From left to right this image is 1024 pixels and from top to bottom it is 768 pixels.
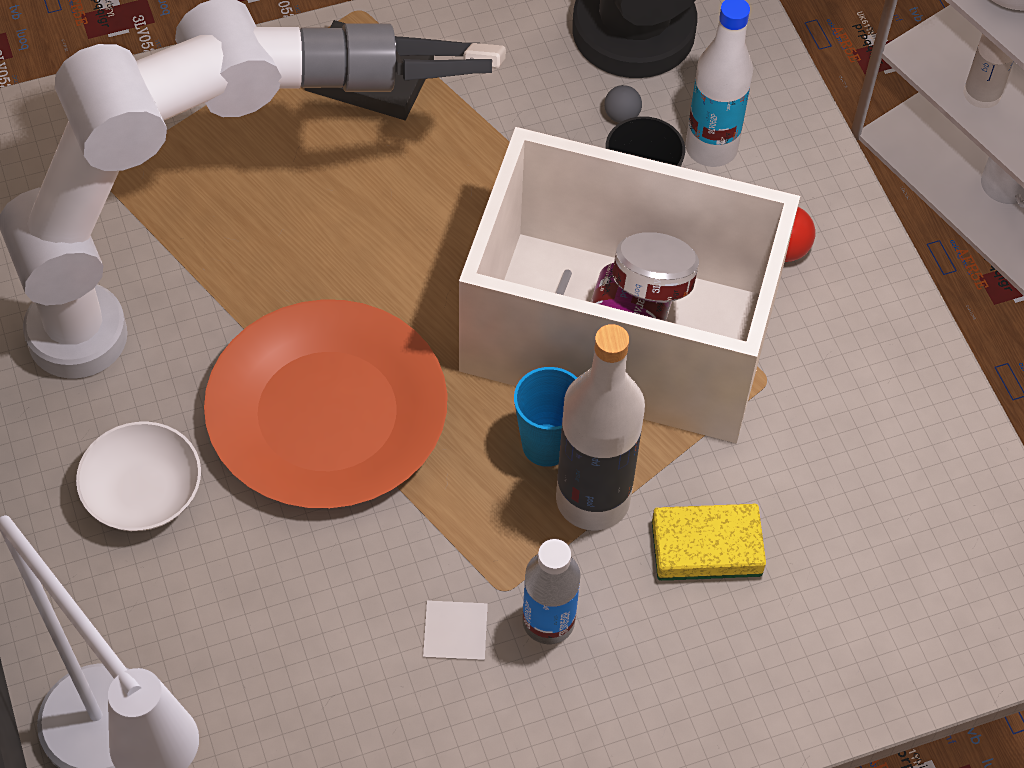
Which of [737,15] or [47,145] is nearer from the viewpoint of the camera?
[737,15]

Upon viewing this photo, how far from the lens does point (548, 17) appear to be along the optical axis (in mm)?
2407

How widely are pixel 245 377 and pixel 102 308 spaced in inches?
6.63

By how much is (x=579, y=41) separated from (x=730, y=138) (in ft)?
0.756

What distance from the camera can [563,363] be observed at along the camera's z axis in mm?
2079

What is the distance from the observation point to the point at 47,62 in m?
3.515

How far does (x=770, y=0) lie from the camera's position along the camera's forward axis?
7.969 ft

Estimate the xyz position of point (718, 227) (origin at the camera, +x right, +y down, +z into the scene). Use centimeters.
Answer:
(21.5, -16.3, 212.8)

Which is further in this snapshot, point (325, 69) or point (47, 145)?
point (47, 145)

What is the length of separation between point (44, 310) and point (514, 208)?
495 millimetres

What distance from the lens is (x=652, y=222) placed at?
7.066 ft

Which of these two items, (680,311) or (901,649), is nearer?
(901,649)

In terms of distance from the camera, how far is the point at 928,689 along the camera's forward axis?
1.978 metres

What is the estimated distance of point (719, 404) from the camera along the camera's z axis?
2.060 m

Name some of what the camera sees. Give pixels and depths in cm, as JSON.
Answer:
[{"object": "plate", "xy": [325, 403], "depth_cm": 212.3}, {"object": "bottle", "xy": [721, 90], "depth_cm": 218.5}]

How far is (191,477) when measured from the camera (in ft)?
6.763

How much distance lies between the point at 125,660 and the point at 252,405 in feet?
0.991

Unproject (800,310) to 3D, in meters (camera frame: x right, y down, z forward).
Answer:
(0.311, -0.079, 2.202)
